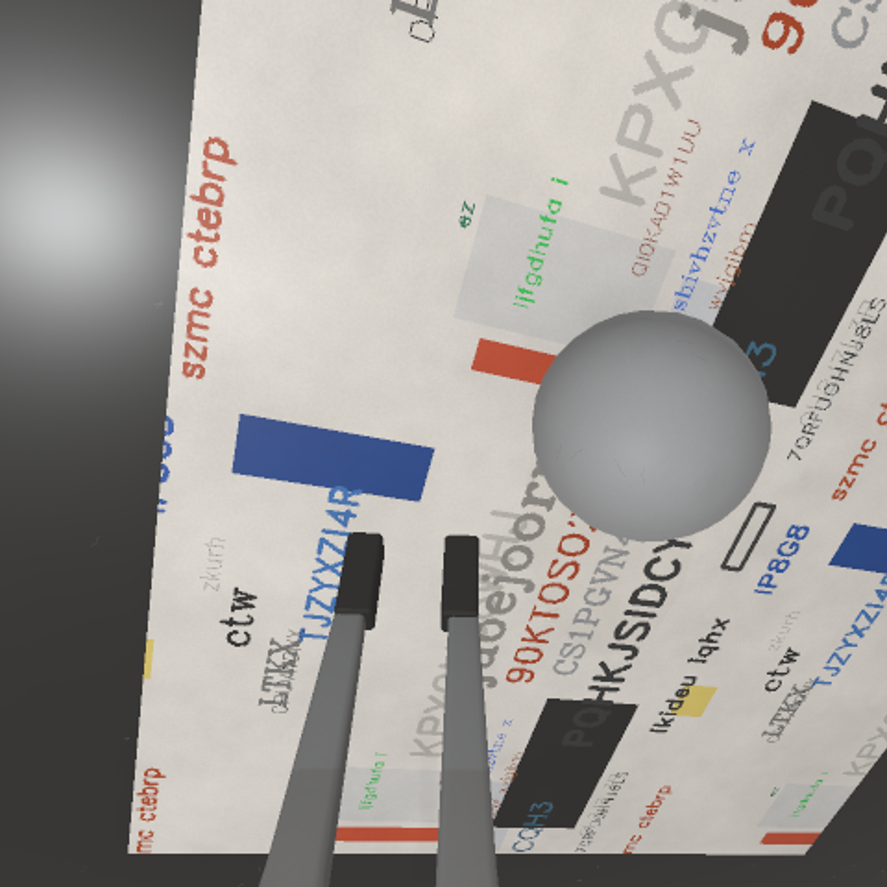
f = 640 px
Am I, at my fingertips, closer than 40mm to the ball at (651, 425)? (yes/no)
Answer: no
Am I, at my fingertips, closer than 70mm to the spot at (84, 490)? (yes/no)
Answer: no
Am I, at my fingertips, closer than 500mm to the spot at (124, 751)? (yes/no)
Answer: yes
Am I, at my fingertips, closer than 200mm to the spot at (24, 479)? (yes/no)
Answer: yes
